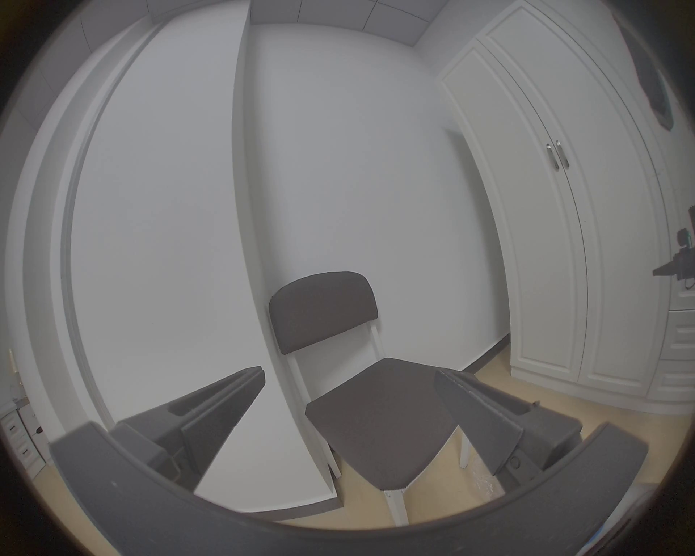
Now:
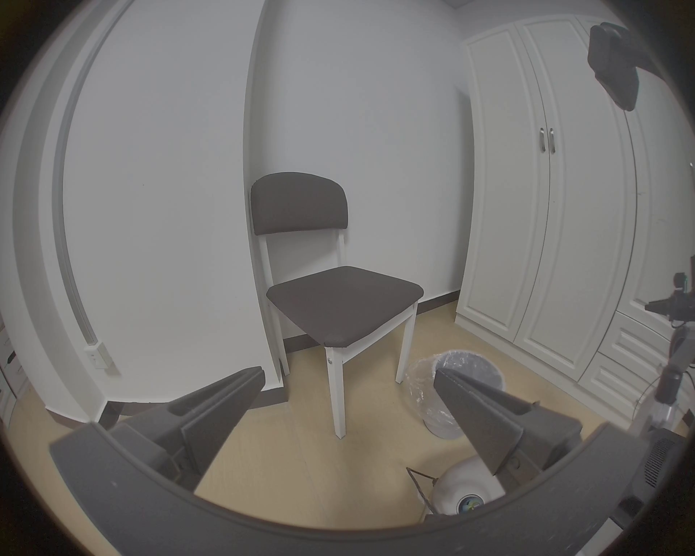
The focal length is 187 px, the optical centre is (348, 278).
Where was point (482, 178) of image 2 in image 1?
[503, 219]
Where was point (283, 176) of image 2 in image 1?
[301, 285]
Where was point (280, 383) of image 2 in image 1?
[333, 493]
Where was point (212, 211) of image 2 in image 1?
[231, 349]
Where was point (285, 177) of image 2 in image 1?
[303, 285]
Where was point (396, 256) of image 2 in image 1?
[435, 327]
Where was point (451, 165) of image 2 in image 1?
[465, 211]
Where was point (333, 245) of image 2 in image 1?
[367, 337]
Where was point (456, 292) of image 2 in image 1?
[505, 341]
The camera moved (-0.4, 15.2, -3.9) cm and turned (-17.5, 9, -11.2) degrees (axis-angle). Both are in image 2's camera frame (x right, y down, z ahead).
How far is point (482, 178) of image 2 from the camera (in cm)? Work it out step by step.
Same point in image 1: (503, 219)
Lens distortion: too large to triangulate
Depth by eye ≈ 76.5 cm
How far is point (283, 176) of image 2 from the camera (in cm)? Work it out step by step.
Same point in image 1: (301, 285)
Lens distortion: too large to triangulate
Depth by eye ≈ 54.6 cm
